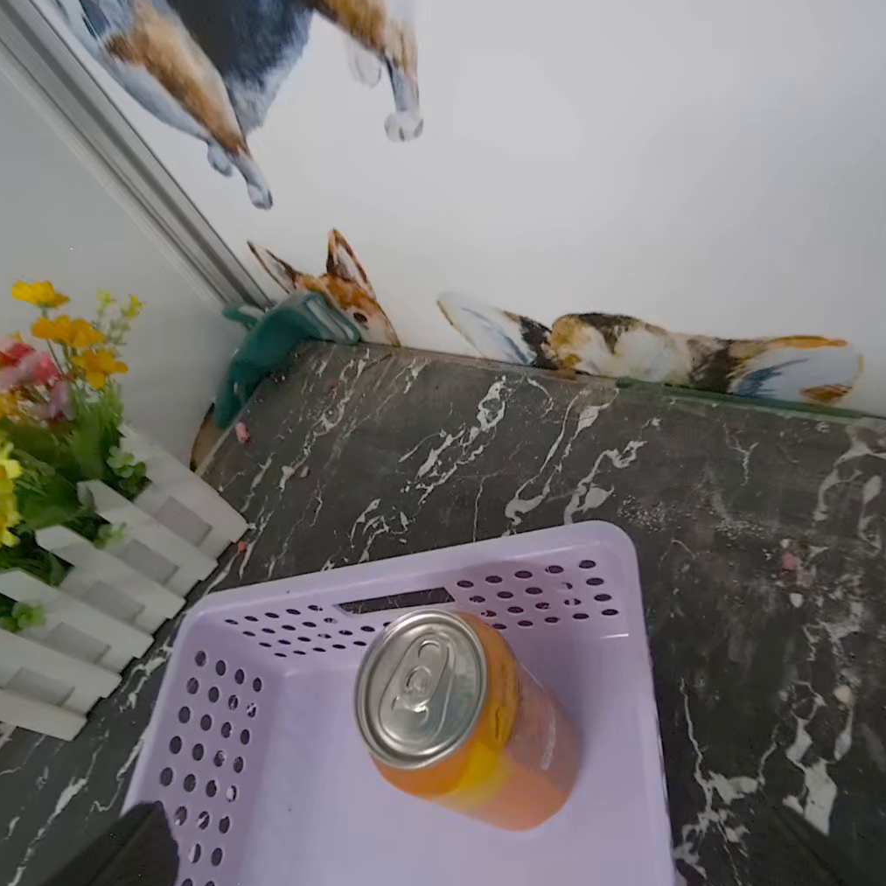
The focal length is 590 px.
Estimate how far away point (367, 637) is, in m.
0.35
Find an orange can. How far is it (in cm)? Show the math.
Pixel: (467, 732)
Edges: (394, 785), (526, 672)
Apparent size = sqrt((526 - 394)^2 + (785 - 672)^2) = 174 px
True size: about 6.1 cm
Distance from the camera = focal length * true size / apparent size = 590 * 6.1 / 174 = 20.7 cm
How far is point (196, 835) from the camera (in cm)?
32.5
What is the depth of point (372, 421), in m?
0.49
